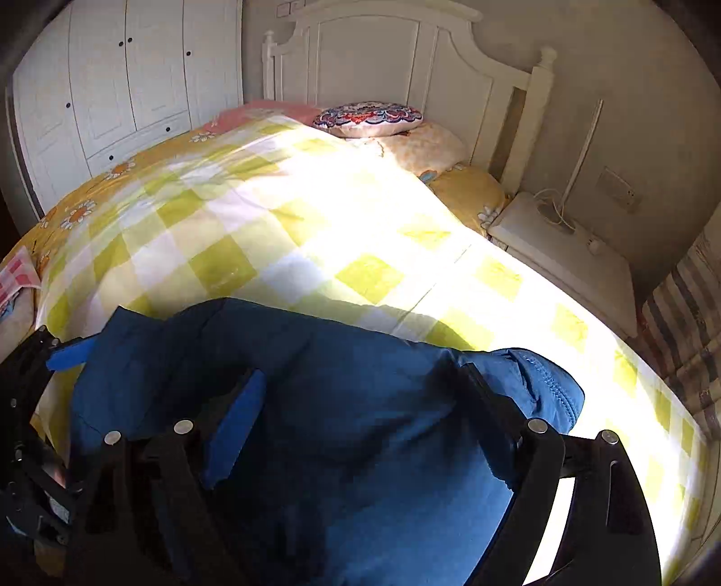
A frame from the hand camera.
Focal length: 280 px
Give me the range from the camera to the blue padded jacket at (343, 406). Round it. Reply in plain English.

The scene depth at the blue padded jacket at (343, 406) is 10 centimetres.

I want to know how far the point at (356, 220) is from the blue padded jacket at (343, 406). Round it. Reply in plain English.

The distance from the point at (356, 220) to the blue padded jacket at (343, 406) is 28 centimetres.

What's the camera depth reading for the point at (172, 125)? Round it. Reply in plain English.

The scene depth at the point at (172, 125) is 128 centimetres.

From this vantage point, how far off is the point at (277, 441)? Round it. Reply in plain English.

Relative to the camera, the point at (277, 441) sits at a depth of 9 centimetres.

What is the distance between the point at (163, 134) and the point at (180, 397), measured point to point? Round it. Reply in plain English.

The 3D distance between the point at (163, 134) and the point at (180, 397) comes to 208 centimetres.

